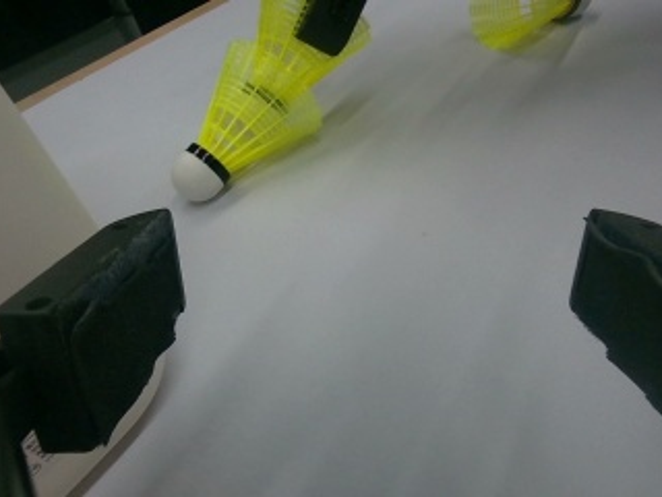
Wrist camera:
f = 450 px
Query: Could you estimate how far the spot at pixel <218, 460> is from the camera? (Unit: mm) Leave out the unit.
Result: 139
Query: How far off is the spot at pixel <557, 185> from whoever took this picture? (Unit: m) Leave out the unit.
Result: 0.199
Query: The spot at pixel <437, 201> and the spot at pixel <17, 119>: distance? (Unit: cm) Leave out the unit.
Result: 15.8
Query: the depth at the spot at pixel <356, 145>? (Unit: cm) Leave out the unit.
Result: 25.4
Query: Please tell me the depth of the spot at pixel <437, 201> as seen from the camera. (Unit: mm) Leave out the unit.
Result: 207
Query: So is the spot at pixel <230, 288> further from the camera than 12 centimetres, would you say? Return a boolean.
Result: true
